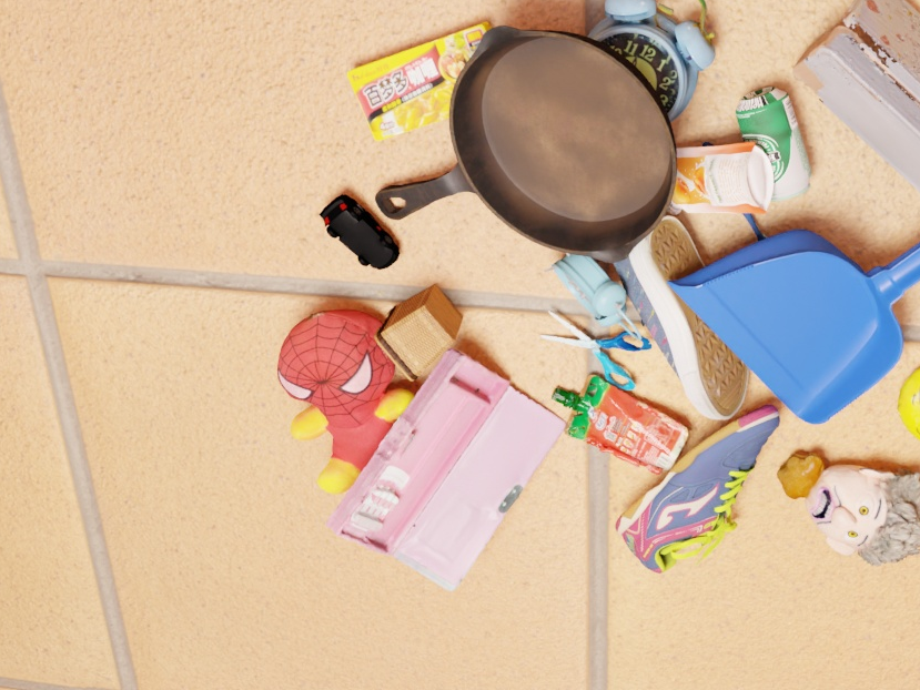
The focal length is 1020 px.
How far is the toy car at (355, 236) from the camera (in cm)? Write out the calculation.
Opposite edges: (328, 204), (393, 263)
True size across the line of sight: about 9.4 cm
Size in pixels = sqrt((393 - 328)^2 + (263 - 204)^2) = 88 px
Depth = focal length * true size / size in pixels = 1020 * 9.4 / 88 = 109.0 cm
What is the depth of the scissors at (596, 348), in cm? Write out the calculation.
Opposite edges: (549, 310), (649, 348)
True size across the line of sight: about 11.4 cm
Size in pixels = sqrt((649 - 549)^2 + (348 - 310)^2) = 107 px
Depth = focal length * true size / size in pixels = 1020 * 11.4 / 107 = 108.7 cm
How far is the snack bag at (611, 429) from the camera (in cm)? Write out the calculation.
Opposite edges: (553, 390), (680, 453)
True size across the line of sight: about 15.6 cm
Size in pixels = sqrt((680 - 553)^2 + (453 - 390)^2) = 142 px
Depth = focal length * true size / size in pixels = 1020 * 15.6 / 142 = 112.1 cm
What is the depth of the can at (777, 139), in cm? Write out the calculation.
Opposite edges: (757, 89), (791, 198)
True size across the line of sight: about 10.8 cm
Size in pixels = sqrt((791 - 757)^2 + (198 - 89)^2) = 114 px
Depth = focal length * true size / size in pixels = 1020 * 10.8 / 114 = 96.6 cm
